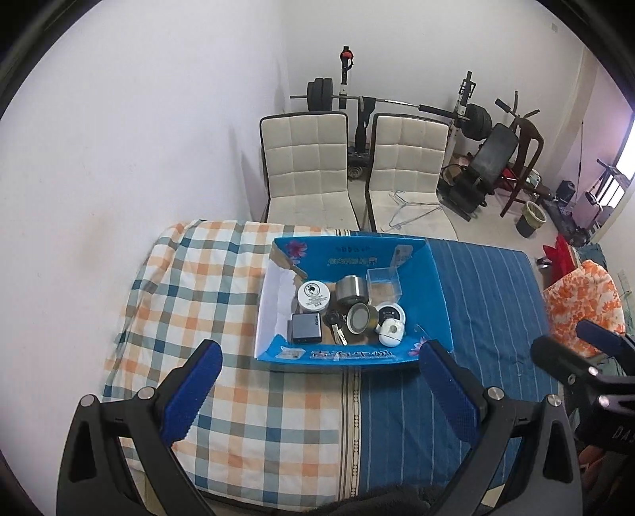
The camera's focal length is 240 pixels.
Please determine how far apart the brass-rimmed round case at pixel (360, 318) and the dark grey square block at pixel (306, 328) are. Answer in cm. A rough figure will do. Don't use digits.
eleven centimetres

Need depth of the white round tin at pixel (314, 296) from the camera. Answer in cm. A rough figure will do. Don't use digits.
forty-nine centimetres

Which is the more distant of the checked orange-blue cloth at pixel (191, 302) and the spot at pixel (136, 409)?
the checked orange-blue cloth at pixel (191, 302)

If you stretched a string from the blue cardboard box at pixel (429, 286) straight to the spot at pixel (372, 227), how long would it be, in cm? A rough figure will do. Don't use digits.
sixty-five centimetres

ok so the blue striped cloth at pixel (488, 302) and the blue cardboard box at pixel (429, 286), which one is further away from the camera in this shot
the blue striped cloth

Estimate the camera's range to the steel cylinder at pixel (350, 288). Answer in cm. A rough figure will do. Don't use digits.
forty-eight centimetres

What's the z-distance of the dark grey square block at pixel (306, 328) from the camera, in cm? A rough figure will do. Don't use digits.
forty-six centimetres

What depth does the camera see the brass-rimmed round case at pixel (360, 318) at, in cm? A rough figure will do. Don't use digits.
forty-seven centimetres

